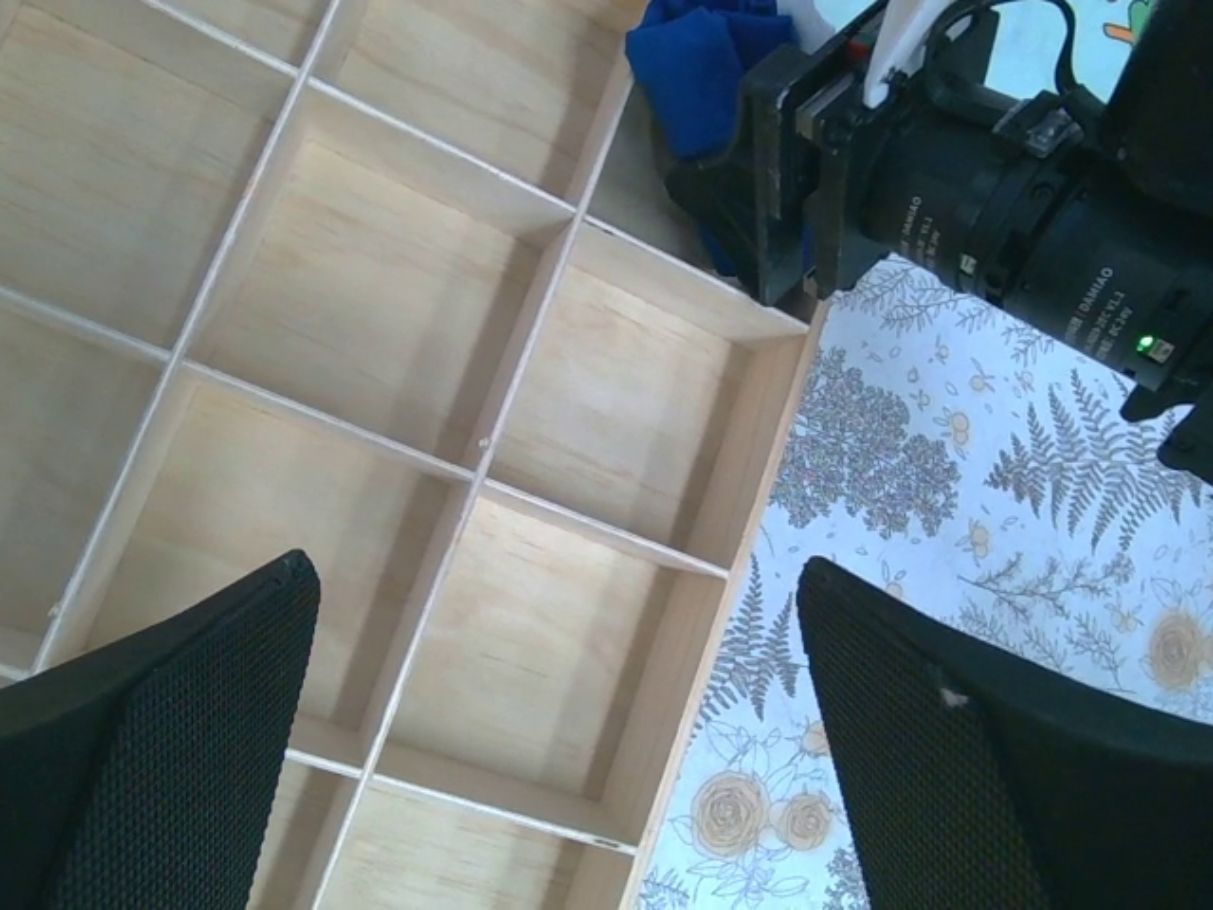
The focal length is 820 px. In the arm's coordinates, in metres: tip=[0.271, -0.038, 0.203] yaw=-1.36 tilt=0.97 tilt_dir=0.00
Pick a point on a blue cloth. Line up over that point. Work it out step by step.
Blue cloth: at (700, 38)
Where the gripper would land: (439, 542)
Gap right in the image ≈ 0.086 m
Gap up in the image ≈ 0.183 m
Image right, in the arm's axes = (cos(yaw), sin(yaw)) = (cos(-1.36), sin(-1.36)) = (0.209, -0.978)
Image up, in the arm's axes = (-sin(yaw), cos(yaw)) = (0.978, 0.209)
Move = gap right · image right + gap up · image up = 0.086 · (0.209, -0.978) + 0.183 · (0.978, 0.209) = (0.197, -0.046) m
Goal = tip + move = (0.271, -0.038) + (0.197, -0.046) = (0.468, -0.084) m
Length of the move = √(0.197² + (-0.046)²) = 0.202 m
Lined up before moving (within 0.02 m)? 0.202 ≥ 0.02, so no
